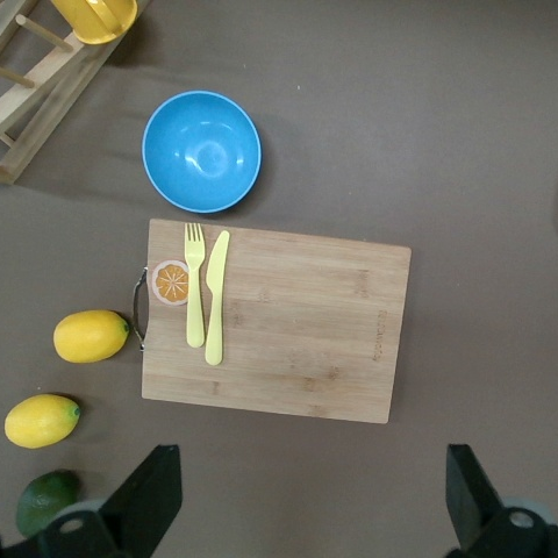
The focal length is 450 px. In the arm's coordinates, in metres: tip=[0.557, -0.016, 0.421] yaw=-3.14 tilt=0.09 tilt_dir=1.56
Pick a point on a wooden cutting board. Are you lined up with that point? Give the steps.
Wooden cutting board: at (314, 302)
Where the gripper would land: (335, 274)
Offset right in the image ≈ -0.027 m
Offset up in the image ≈ -0.035 m
Image right, in the arm's axes = (cos(yaw), sin(yaw)) = (cos(-3.14), sin(-3.14)) = (-1.000, -0.002)
Image up, in the arm's axes = (-sin(yaw), cos(yaw)) = (0.002, -1.000)
Move = offset right × image right + offset up × image up = -0.027 × (-1.000, -0.002) + (-0.035) × (0.002, -1.000) = (0.027, 0.035) m
Goal = tip + move = (0.557, -0.016) + (0.027, 0.035) = (0.584, 0.019) m
Distance to move = √(0.027² + 0.035²) = 0.044 m
Lined up (within 0.02 m)? 0.044 ≥ 0.02, so no
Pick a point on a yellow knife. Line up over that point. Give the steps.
Yellow knife: at (216, 266)
Where the gripper would land: (335, 274)
Offset right in the image ≈ -0.147 m
Offset up in the image ≈ 0.014 m
Image right, in the arm's axes = (cos(yaw), sin(yaw)) = (cos(-3.14), sin(-3.14)) = (-1.000, -0.002)
Image up, in the arm's axes = (-sin(yaw), cos(yaw)) = (0.002, -1.000)
Move = offset right × image right + offset up × image up = -0.147 × (-1.000, -0.002) + 0.014 × (0.002, -1.000) = (0.147, -0.014) m
Goal = tip + move = (0.557, -0.016) + (0.147, -0.014) = (0.704, -0.030) m
Distance to move = √(0.147² + (-0.014)²) = 0.148 m
Lined up to begin with (within 0.02 m)? 0.148 ≥ 0.02, so no
